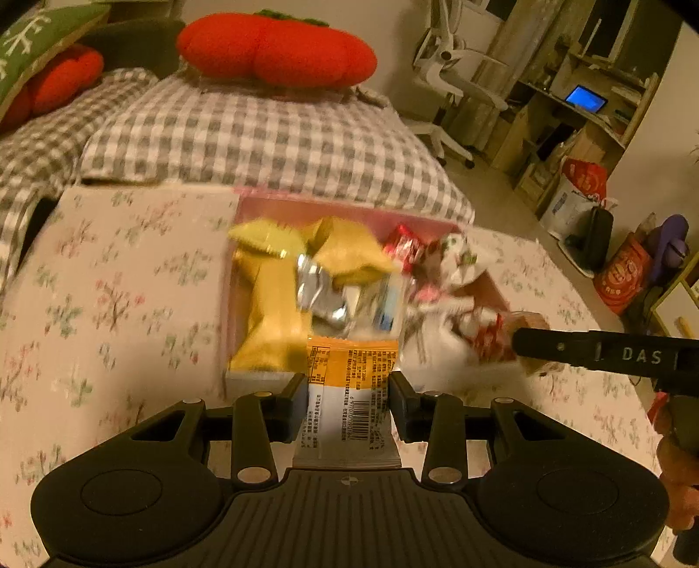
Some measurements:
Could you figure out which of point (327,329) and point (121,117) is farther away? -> Point (121,117).
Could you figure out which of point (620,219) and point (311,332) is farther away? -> Point (620,219).
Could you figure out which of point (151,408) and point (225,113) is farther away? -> Point (225,113).
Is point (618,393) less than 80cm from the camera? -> Yep.
